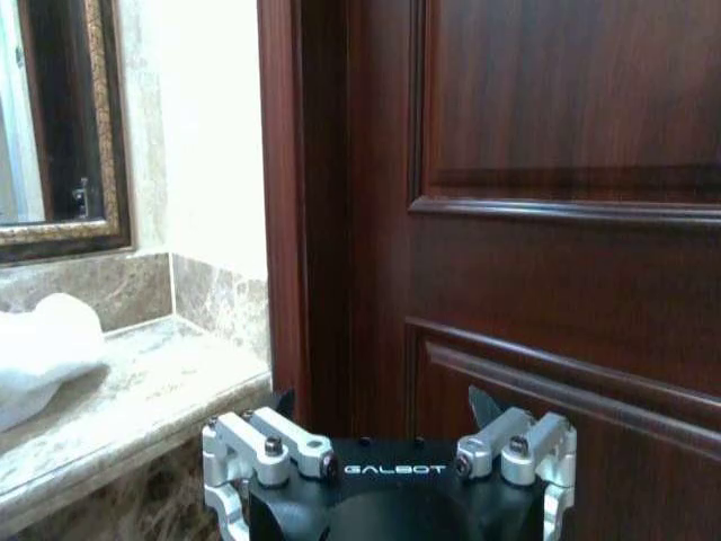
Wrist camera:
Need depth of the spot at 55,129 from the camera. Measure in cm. About 66.8 centimeters.
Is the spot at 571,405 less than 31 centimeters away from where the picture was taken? No.
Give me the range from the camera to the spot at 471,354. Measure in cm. About 50.6 centimeters.
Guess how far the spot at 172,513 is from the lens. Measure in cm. About 53.9 centimeters.
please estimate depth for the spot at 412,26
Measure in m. About 0.511 meters.
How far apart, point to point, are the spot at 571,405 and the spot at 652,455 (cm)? About 8.0 centimeters.
